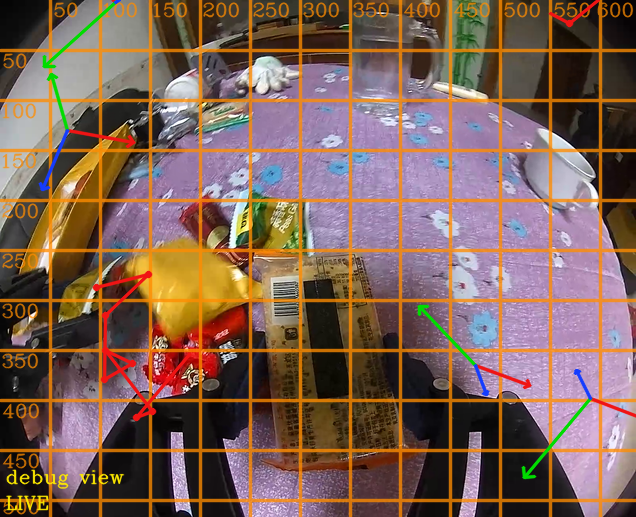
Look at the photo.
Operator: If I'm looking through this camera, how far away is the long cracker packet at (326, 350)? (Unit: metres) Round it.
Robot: 0.10 metres.
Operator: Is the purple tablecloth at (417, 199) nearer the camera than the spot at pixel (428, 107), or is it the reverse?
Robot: The purple tablecloth at (417, 199).
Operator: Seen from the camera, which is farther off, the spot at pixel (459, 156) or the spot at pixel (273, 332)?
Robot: The spot at pixel (459, 156).
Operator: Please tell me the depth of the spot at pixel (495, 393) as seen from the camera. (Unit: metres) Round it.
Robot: 0.10 metres.
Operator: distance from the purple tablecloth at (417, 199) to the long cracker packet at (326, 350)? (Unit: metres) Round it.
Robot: 0.14 metres.
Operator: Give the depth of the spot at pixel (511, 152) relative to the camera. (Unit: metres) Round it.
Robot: 0.22 metres.
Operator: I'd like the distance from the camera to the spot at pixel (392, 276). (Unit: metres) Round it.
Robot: 0.15 metres.
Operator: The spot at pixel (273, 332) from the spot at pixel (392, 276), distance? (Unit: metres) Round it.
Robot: 0.08 metres.
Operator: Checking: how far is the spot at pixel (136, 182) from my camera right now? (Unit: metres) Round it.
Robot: 0.24 metres.
